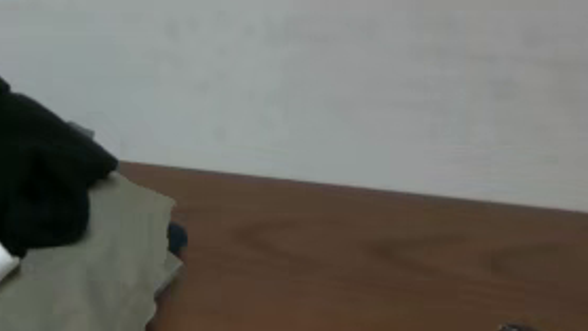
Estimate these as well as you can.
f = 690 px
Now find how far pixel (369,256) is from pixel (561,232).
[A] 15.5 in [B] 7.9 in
[B]
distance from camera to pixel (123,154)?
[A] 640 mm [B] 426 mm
[A]
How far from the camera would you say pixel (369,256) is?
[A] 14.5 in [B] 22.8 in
[B]
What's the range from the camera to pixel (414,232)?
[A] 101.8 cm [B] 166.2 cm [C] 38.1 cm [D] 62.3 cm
[D]
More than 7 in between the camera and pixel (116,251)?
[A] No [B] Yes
[B]
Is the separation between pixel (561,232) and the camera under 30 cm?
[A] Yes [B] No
[B]
